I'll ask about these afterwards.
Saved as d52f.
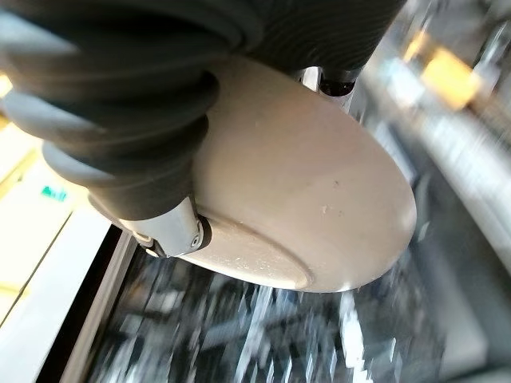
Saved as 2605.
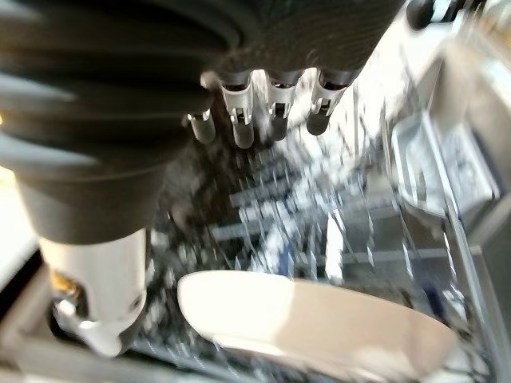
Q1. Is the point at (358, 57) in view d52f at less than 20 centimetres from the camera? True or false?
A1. True

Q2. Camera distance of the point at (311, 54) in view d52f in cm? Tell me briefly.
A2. It's 8.1 centimetres away.

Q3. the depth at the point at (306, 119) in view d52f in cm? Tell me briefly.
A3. It's about 8.5 centimetres away.

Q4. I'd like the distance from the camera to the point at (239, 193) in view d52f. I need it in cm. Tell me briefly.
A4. About 9.2 centimetres.

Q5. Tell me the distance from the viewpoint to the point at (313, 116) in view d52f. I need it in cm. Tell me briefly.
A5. Somewhere near 8.5 centimetres.

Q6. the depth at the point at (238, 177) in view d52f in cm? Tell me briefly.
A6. 9.0 centimetres from the camera.

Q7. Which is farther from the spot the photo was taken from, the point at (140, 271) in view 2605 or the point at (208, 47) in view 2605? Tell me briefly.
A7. Farther: the point at (140, 271) in view 2605

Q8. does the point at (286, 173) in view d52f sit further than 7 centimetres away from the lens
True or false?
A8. True

